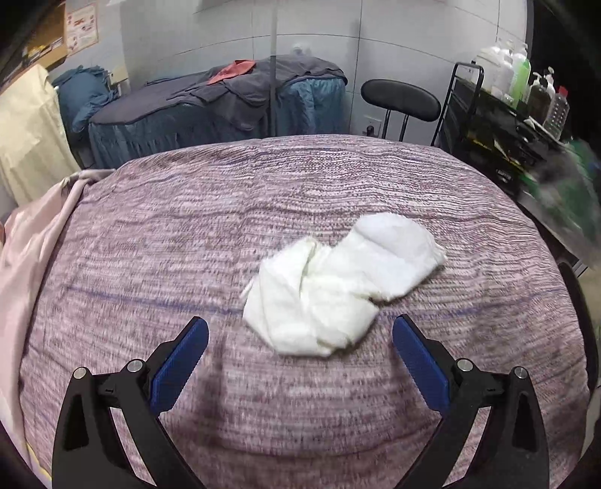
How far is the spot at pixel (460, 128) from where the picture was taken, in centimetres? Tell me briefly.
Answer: The spot at pixel (460, 128) sits about 44 cm away.
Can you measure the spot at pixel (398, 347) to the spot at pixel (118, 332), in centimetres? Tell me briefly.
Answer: 19 cm
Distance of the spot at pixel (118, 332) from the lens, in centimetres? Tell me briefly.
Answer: Estimated at 13 cm.
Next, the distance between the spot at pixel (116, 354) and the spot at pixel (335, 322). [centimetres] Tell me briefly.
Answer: roughly 16 cm
